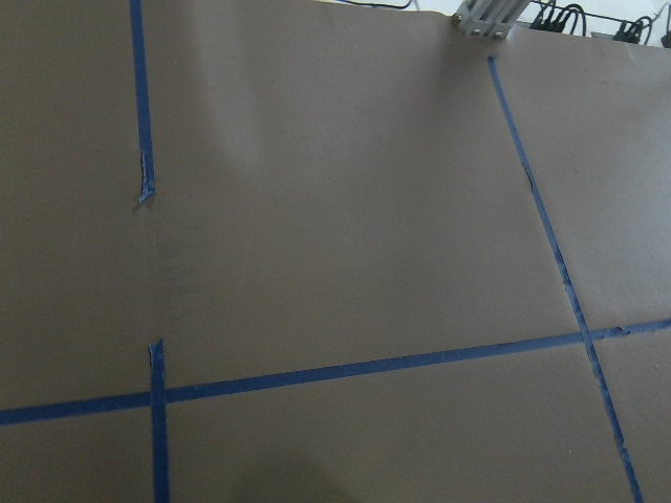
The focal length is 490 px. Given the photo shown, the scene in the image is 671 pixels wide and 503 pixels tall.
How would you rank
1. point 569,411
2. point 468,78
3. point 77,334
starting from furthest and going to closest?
point 468,78
point 569,411
point 77,334

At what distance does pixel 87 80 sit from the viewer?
16.27 inches

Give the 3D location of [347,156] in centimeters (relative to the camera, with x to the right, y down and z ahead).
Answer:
(1.1, -9.4, 46.7)

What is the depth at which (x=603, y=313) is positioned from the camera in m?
0.489

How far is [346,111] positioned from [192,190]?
0.176 metres

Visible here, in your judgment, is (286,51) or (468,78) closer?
(286,51)

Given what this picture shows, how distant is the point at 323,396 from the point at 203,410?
0.089 m

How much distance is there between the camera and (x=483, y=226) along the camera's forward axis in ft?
1.588

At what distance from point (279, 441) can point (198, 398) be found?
66 mm

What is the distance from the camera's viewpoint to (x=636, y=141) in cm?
60.4

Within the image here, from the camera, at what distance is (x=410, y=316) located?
0.424 m

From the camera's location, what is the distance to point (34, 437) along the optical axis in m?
0.310

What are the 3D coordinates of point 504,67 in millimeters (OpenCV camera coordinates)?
(200, -221, 577)

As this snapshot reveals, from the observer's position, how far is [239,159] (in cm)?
43.0

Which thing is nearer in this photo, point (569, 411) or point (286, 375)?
point (286, 375)

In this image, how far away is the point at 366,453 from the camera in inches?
14.62

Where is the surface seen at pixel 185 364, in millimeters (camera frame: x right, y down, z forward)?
(-110, 80, 355)

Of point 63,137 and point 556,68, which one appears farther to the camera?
point 556,68

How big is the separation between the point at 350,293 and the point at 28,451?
0.251 m

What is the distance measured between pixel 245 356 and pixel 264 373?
1.9 centimetres

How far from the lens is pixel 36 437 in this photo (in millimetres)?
310

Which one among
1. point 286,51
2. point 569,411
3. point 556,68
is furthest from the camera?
point 556,68

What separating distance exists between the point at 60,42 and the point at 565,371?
21.18 inches
